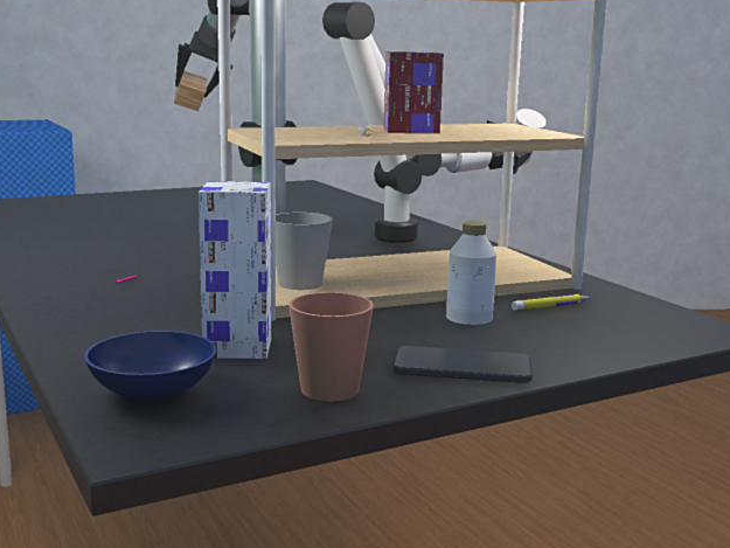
The surface at (217, 238) and the cup at (301, 249) are 24.1 cm apart.
The camera is separated from the box at (236, 268) by 98.1 cm.
The bottle at (471, 277) is at a depth of 113.2 cm.
The z-distance from the camera to the bowl at (151, 359) is 95.8 cm.
